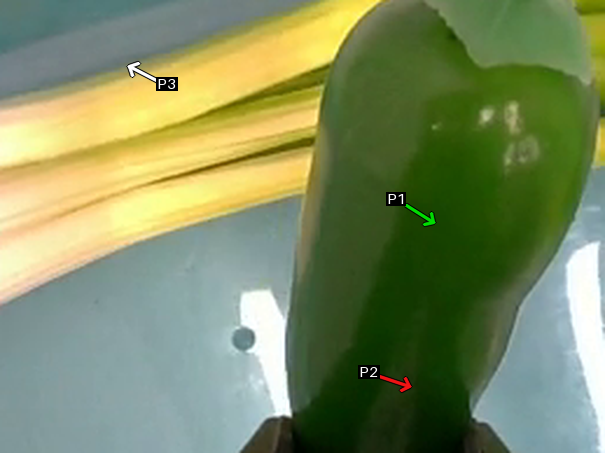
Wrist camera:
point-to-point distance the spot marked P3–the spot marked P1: 20 cm
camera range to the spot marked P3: 28 cm
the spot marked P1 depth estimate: 10 cm
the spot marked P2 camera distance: 12 cm
